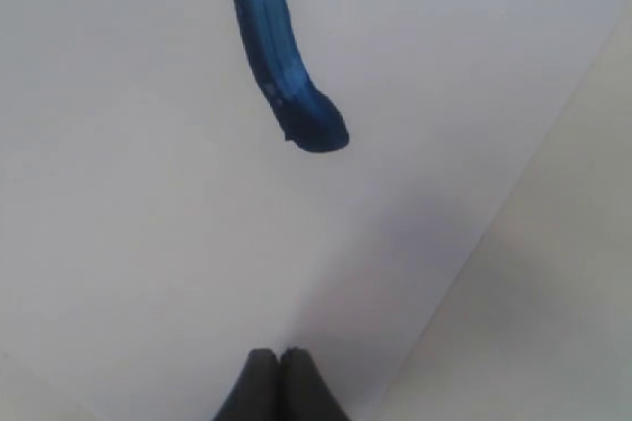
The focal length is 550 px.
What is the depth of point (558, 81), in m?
0.15
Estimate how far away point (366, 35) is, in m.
0.15
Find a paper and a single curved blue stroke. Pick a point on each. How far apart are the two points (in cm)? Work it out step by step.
Paper: at (138, 189), depth ≈ 14.5 cm
Single curved blue stroke: at (282, 80), depth ≈ 15.0 cm
Difference in the image plane ≈ 4.8 cm
Depth difference = 15.0 - 14.5 = 0.5 cm
Distance = √(difference in the image plane² + depth difference²) = √(4.8² + 0.5²) = 4.8 cm
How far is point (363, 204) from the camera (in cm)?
14.0
